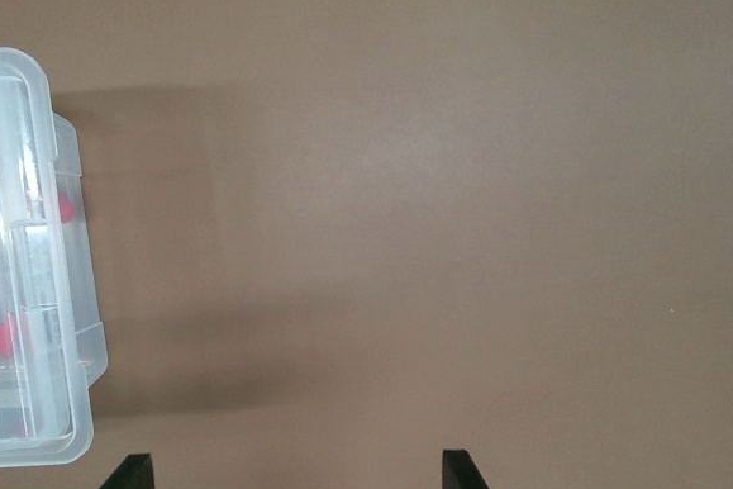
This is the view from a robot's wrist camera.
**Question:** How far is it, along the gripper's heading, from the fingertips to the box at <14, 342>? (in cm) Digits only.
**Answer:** 32.3

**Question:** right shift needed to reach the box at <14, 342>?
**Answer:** no

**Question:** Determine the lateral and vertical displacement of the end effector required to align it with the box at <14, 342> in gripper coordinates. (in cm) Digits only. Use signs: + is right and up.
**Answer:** (-30.3, -3.8)

